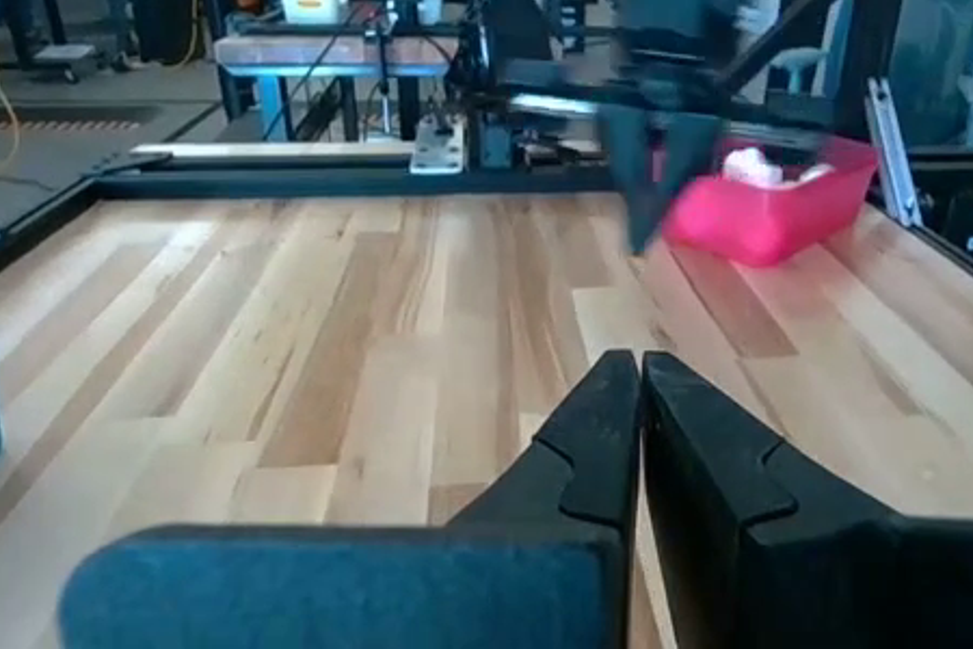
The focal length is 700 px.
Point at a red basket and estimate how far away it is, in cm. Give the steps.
Position in the image: (736, 219)
Edges: (671, 240), (870, 182)
Apparent span = √((870 − 671)² + (240 − 182)²) = 207 px
True span ≈ 17.2 cm
Depth = focal length × true span / apparent span = 700 × 17.2 / 207 = 58.2 cm
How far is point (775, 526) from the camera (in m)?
0.06
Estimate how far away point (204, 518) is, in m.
0.30
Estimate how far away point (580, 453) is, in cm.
7.0
